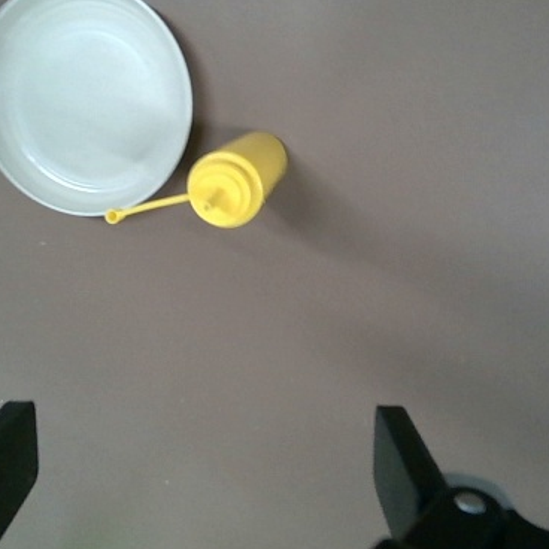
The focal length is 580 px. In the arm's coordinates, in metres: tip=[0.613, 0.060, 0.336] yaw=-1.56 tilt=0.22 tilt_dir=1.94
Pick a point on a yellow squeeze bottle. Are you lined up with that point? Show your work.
Yellow squeeze bottle: at (233, 179)
Spot straight below the gripper: (313, 204)
Offset right in the picture ≈ -0.036 m
Offset up in the picture ≈ 0.041 m
Picture right, in the arm's axes = (cos(yaw), sin(yaw)) = (cos(-1.56), sin(-1.56)) = (0.011, -1.000)
Picture up, in the arm's axes = (-sin(yaw), cos(yaw)) = (1.000, 0.011)
Move = offset right * picture right + offset up * picture up = -0.036 * (0.011, -1.000) + 0.041 * (1.000, 0.011) = (0.041, 0.036) m
New position = tip + move = (0.613, 0.060) + (0.041, 0.036) = (0.654, 0.096) m
Distance to move = sqrt(0.041^2 + 0.036^2) = 0.055 m
Lined up (within 0.02 m)? 0.055 >= 0.02, so no
